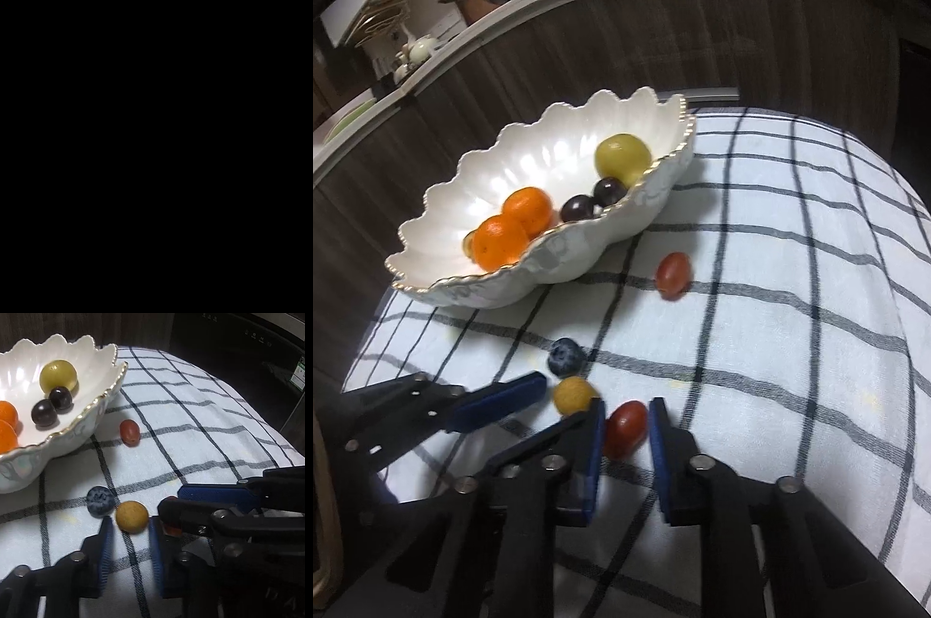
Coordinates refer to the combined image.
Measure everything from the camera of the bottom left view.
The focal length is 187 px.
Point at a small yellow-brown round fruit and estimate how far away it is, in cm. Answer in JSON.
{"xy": [132, 516], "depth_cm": 11.9}
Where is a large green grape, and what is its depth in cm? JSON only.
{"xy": [58, 375], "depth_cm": 17.8}
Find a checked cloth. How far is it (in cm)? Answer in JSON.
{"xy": [193, 437], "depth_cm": 18.6}
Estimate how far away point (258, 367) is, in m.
0.366
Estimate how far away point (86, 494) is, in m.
0.144
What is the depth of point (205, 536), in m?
0.085
